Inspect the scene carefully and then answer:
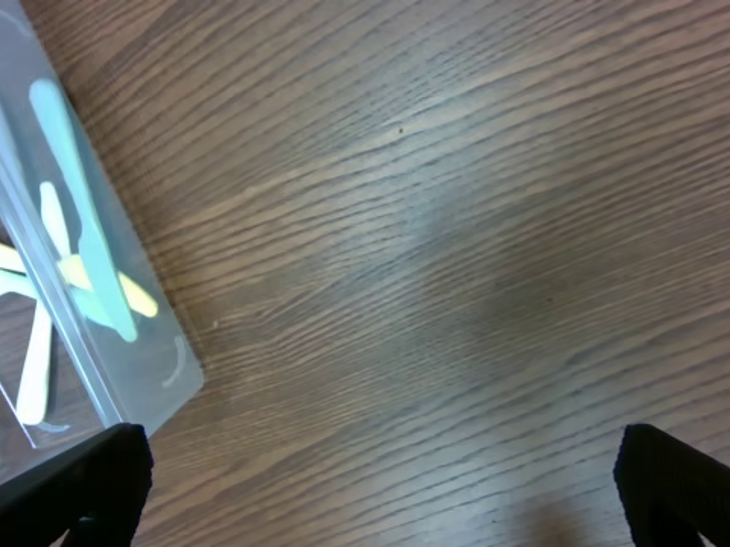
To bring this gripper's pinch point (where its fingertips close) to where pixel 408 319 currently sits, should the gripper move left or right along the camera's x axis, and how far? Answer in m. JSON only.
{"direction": "right", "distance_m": 0.025}

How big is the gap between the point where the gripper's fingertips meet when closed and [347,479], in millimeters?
254

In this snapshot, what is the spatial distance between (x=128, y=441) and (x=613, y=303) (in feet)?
0.85

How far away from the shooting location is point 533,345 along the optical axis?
0.943 ft

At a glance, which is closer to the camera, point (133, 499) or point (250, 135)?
point (133, 499)

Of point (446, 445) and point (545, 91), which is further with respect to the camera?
point (446, 445)

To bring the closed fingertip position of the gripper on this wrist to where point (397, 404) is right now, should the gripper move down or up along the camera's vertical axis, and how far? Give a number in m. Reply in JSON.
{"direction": "down", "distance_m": 0.048}

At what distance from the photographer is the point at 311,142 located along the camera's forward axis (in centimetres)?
29.4

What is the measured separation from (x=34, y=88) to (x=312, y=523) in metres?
0.34

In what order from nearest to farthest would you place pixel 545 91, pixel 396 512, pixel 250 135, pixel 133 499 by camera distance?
pixel 133 499
pixel 545 91
pixel 250 135
pixel 396 512

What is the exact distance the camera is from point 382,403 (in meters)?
0.31

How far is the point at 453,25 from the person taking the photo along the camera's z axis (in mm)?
267

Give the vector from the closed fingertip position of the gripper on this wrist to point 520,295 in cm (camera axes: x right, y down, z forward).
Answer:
(8.9, -2.2, 18.9)

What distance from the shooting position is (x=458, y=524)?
31.6 cm

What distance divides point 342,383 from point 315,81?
0.18m

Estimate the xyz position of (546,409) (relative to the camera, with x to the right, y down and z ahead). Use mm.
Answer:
(109, 81, 292)

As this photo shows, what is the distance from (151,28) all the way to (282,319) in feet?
0.65

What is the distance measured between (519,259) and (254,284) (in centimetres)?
16.3

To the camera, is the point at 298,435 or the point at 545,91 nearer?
the point at 545,91

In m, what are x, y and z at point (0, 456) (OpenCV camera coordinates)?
(-0.280, 0.141, 0.383)

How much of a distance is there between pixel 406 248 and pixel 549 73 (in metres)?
0.12

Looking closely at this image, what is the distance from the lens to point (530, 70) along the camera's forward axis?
0.26 metres

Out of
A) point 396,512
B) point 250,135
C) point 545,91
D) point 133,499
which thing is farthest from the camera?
point 396,512

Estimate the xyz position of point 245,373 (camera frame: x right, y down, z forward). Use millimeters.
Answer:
(-79, 66, 329)

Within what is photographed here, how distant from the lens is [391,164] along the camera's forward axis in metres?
0.29

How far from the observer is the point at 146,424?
11.15 inches

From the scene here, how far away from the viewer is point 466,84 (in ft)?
0.89
